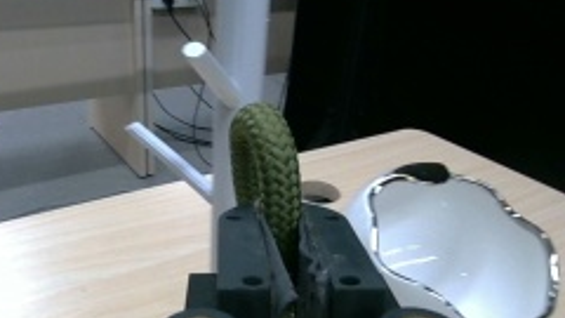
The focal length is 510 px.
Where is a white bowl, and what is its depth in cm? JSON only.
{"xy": [464, 257], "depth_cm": 36.2}
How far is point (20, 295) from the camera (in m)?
0.374
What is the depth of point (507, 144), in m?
1.164
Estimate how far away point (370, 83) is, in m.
1.485
